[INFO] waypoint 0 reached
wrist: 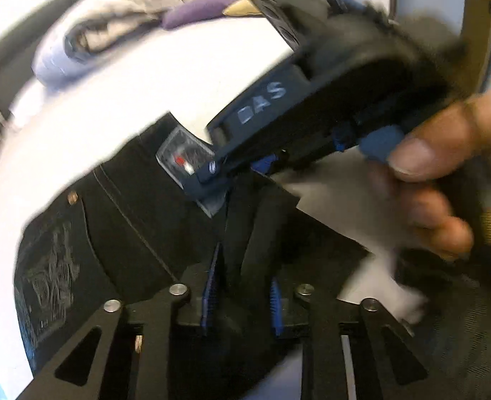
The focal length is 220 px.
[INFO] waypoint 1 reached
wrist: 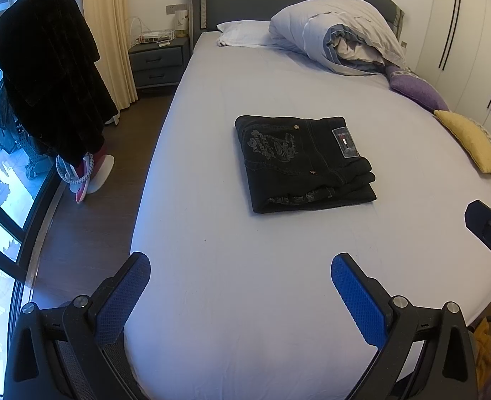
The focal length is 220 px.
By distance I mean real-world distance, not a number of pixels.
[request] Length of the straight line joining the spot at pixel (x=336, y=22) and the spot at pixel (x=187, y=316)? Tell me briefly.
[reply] ~1062mm
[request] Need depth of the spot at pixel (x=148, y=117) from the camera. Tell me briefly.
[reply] Approximately 1412mm.
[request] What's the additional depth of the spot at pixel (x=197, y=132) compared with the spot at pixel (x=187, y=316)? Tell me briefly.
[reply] 201mm.
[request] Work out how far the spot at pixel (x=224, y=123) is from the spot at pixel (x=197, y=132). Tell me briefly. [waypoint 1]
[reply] About 63mm.
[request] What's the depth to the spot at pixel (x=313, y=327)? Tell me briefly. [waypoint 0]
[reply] Roughly 65mm from the viewpoint.
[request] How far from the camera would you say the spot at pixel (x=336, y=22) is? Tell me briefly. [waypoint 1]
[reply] It's 651mm away.
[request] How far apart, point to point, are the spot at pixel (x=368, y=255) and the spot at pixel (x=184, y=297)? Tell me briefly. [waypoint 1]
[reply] About 244mm apart.
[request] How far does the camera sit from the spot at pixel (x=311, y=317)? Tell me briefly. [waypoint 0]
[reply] The camera is 71mm from the spot at pixel (x=311, y=317).
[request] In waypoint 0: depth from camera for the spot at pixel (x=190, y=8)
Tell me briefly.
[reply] Maybe 695mm.
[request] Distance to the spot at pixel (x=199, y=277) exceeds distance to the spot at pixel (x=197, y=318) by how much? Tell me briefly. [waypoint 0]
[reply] 25mm farther.
